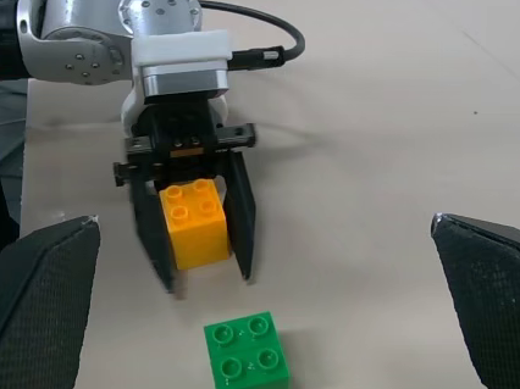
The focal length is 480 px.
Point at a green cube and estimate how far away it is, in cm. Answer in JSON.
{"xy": [249, 370], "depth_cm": 19.0}
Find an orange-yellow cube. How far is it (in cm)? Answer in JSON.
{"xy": [193, 209], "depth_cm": 25.4}
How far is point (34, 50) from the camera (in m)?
0.29
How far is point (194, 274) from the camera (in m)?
0.27
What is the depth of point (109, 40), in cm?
29.4
